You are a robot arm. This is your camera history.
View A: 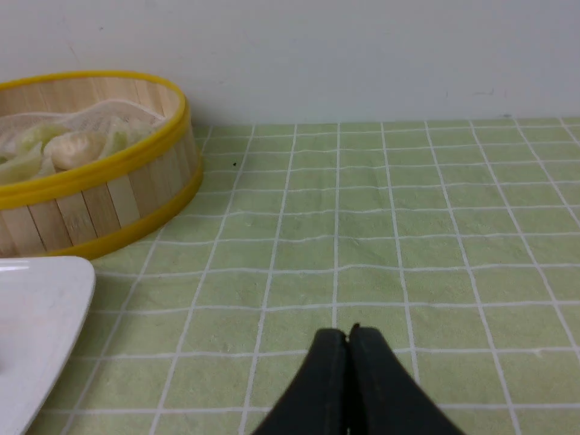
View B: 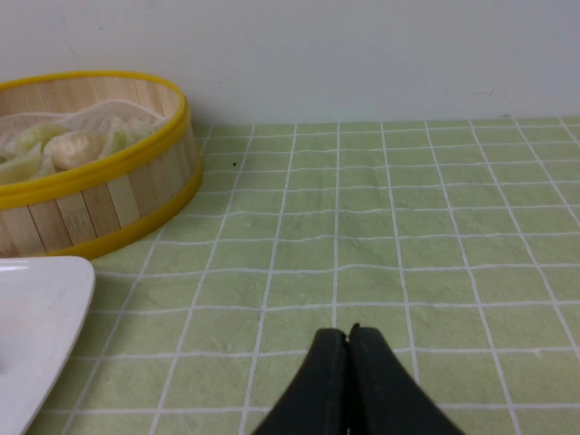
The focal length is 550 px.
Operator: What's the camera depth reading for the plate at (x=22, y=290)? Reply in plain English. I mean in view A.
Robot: It's 390 millimetres away.
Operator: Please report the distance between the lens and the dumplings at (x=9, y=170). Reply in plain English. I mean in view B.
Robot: Somewhere near 470 millimetres.
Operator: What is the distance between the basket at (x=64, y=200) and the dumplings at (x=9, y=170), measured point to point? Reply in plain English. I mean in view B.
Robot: Somewhere around 101 millimetres.
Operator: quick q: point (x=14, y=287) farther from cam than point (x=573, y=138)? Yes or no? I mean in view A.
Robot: no
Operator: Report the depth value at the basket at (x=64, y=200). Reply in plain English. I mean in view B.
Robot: Estimated at 402 millimetres.
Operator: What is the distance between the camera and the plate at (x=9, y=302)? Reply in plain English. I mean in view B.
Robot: The camera is 384 millimetres from the plate at (x=9, y=302).
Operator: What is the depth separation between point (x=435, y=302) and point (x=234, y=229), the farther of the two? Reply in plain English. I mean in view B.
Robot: I'd say 97 millimetres.
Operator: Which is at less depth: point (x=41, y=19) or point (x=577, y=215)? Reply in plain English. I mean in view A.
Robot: Point (x=577, y=215) is closer.
